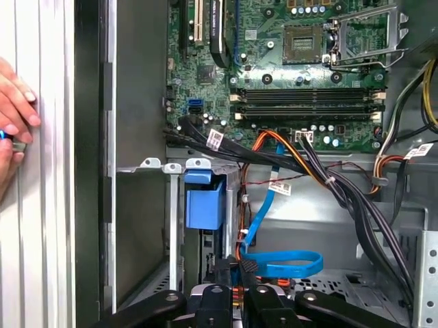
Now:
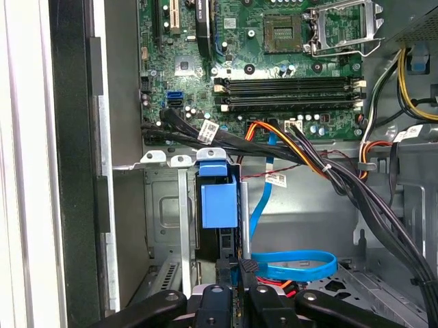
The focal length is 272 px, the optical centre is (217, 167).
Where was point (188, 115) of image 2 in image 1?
[206, 121]
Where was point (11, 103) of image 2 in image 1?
[63, 105]
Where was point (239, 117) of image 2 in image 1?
[253, 125]
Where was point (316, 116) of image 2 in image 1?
[330, 127]
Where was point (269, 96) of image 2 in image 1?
[284, 106]
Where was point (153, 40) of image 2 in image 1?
[179, 52]
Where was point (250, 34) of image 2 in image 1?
[269, 45]
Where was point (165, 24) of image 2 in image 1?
[190, 37]
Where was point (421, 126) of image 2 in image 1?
[431, 145]
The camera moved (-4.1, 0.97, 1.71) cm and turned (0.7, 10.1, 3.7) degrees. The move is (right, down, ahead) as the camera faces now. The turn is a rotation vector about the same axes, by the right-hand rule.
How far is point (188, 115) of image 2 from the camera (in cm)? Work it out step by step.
Match in image 1: (206, 121)
Lens distortion: small
Corrected for the turn = (206, 121) rotated by (-0.7, -10.1, -3.7) degrees = (154, 126)
Shift in x = 154 - 188 = -34 px
Pixels from centre = 154 - 217 = -63 px
Depth = (focal length · move right - pixels from centre · move ahead) / shift = (272 · (-4.1) - (-63) · 1.71) / (-34) = (-1115.2 - (-107.73)) / (-34) = -1007.47 / (-34) = 29.6 cm
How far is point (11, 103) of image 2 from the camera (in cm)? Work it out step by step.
Match in image 1: (63, 105)
Lens distortion: small
Corrected for the turn = (63, 105) rotated by (-0.7, -10.1, -3.7) degrees = (-12, 114)
Shift in x = -12 - 11 = -23 px
Pixels from centre = -12 - 217 = -229 px
Depth = (focal length · move right - pixels from centre · move ahead) / shift = (272 · (-4.1) - (-229) · 1.71) / (-23) = (-1115.2 - (-391.59)) / (-23) = -723.61 / (-23) = 31.5 cm
